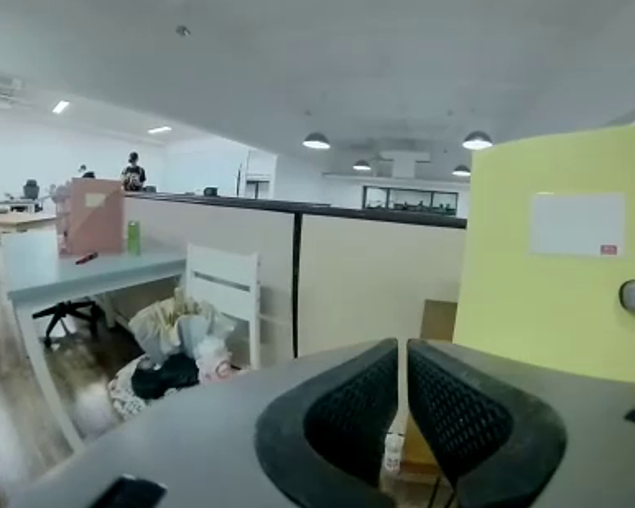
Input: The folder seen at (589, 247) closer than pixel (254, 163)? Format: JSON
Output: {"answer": true}
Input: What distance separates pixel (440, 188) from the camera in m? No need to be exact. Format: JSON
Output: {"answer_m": 5.7}
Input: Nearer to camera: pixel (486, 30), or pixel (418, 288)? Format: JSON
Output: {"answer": "pixel (418, 288)"}
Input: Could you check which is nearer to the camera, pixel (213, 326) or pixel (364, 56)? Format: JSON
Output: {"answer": "pixel (213, 326)"}
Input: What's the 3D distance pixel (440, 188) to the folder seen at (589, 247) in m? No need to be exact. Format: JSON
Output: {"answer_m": 6.5}
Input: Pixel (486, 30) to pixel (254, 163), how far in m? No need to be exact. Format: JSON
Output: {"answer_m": 5.3}
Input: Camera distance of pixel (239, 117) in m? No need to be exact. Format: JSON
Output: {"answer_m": 4.5}
